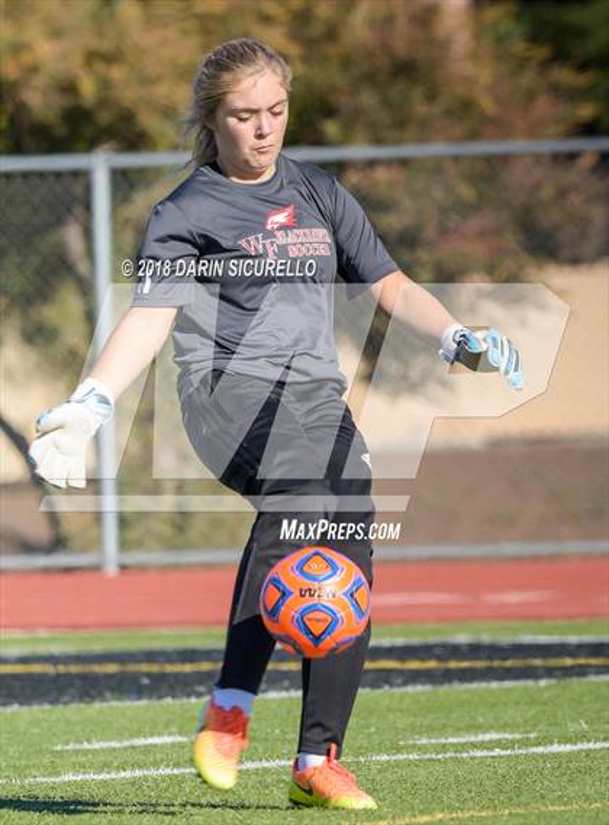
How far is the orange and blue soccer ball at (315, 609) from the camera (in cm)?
856.2
